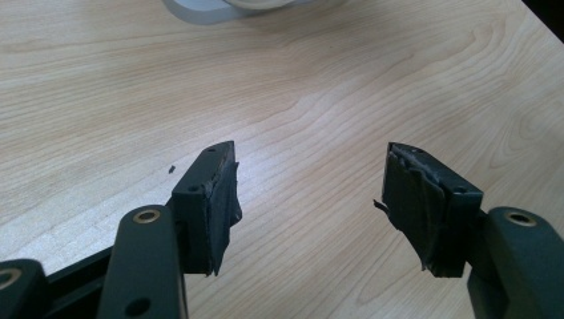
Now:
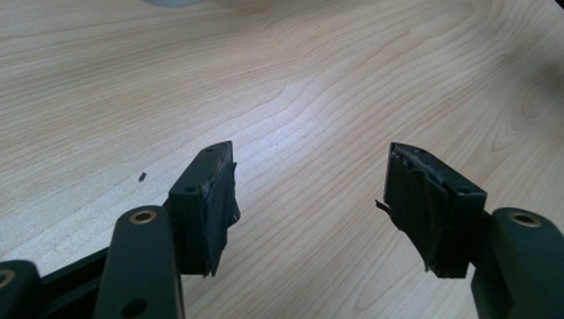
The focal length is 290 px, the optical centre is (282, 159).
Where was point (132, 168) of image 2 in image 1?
[163, 161]
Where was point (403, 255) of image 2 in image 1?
[404, 257]
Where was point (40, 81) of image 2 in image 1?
[89, 83]
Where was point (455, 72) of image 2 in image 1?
[456, 93]
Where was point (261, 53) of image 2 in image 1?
[279, 68]
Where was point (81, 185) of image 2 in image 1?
[119, 173]
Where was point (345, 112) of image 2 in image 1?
[353, 124]
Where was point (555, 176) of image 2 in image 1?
[551, 194]
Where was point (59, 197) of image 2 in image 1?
[100, 182]
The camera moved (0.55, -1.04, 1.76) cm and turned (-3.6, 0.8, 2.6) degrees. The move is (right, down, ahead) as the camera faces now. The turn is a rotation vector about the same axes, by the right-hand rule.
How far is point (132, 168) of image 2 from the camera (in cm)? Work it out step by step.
Same point in image 1: (163, 161)
Lens distortion: small
Without the rotation = (163, 161) rotated by (3.6, -0.8, -2.6) degrees = (158, 148)
Shift in x = 158 - 132 = 26 px
Pixels from centre = 158 - 282 = -124 px
Depth = (focal length * move right - pixels from centre * move ahead) / shift = (290 * 0.55 - (-124) * 1.76) / 26 = (159.5 - (-218.24)) / 26 = 377.74 / 26 = 14.5 cm
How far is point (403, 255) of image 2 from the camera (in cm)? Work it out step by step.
Same point in image 1: (404, 257)
Lens distortion: small
Without the rotation = (404, 257) rotated by (3.6, -0.8, -2.6) degrees = (401, 231)
Shift in y = 231 - 255 = -24 px
Pixels from centre = 231 - 159 = 72 px
Depth = (focal length * move down - pixels from centre * move ahead) / shift = (290 * (-1.04) - 72 * 1.76) / (-24) = (-301.6 - 126.72) / (-24) = -428.32 / (-24) = 17.8 cm
